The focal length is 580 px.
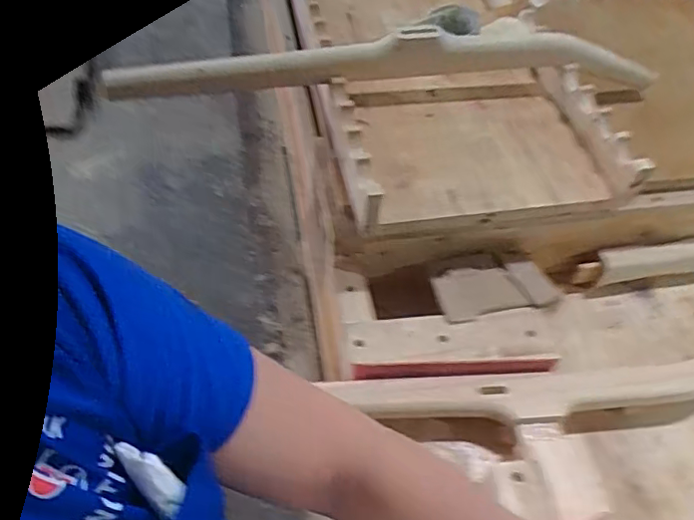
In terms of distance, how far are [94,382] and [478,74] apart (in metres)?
0.702

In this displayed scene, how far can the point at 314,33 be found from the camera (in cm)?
76.7

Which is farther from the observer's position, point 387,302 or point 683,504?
point 387,302

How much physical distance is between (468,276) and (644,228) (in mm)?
281

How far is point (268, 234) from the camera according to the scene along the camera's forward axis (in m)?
0.885

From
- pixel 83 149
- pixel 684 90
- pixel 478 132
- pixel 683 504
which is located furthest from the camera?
pixel 83 149

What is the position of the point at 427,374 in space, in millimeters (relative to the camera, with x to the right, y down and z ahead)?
(94, 134, 680)

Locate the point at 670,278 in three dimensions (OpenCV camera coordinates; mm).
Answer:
(480, 27, 861)

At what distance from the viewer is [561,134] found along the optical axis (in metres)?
0.796

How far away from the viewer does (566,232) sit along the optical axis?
0.783 m

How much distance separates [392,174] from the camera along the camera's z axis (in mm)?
698

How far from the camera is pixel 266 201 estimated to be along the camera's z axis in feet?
2.978

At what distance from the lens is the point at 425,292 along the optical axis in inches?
30.99

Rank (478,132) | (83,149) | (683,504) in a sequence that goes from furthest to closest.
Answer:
(83,149), (478,132), (683,504)

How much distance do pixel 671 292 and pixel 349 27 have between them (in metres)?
0.636

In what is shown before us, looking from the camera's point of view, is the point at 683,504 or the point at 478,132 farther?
the point at 478,132

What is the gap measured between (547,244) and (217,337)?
59.6 cm

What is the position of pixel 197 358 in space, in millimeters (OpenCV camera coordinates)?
(-76, 50, 296)

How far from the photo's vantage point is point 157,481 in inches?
10.04

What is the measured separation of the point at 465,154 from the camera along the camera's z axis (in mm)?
815

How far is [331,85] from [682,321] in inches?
23.50

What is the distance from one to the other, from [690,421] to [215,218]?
55.64 inches

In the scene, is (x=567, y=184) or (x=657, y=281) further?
(x=657, y=281)
